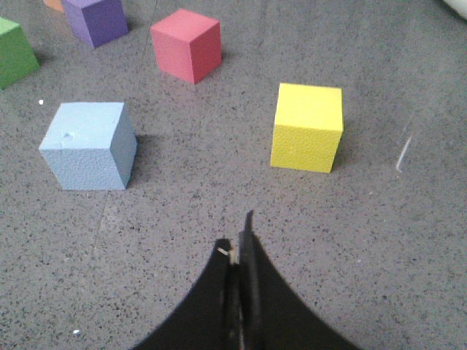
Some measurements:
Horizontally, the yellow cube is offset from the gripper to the right.
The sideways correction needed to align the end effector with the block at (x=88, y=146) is 12.5 centimeters left.
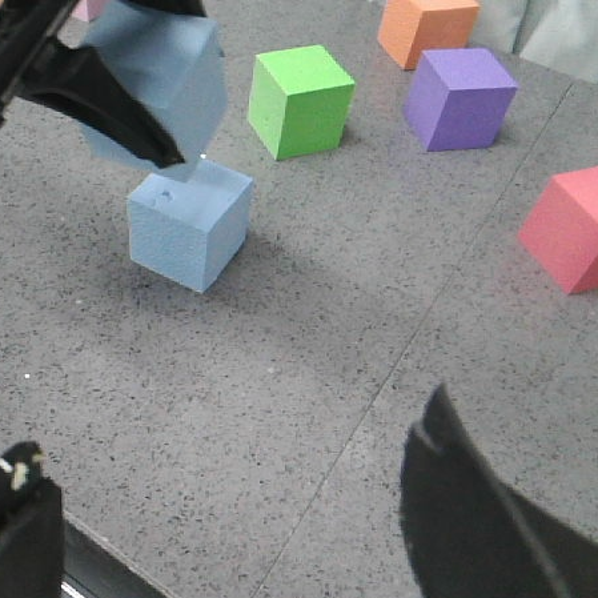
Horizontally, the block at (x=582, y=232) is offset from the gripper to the right.
